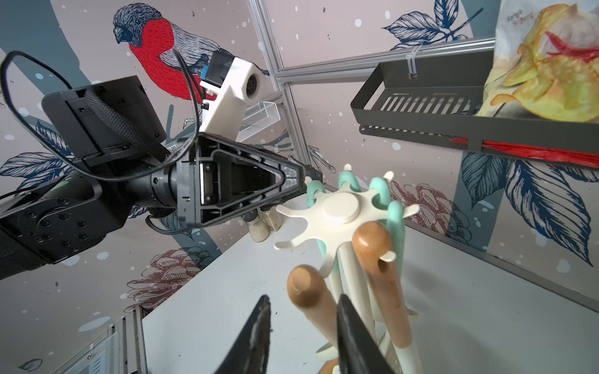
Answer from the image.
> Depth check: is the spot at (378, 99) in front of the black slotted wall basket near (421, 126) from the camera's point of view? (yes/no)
no
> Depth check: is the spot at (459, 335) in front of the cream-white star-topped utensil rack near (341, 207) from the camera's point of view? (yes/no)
no
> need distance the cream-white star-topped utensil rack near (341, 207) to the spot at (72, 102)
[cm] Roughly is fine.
My estimate is 23 centimetres.
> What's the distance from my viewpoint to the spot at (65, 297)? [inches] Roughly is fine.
I'd say 22 inches.
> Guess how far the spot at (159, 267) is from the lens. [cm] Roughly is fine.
About 67 centimetres from the camera.
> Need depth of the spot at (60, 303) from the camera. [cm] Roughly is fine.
Depth: 54 centimetres.
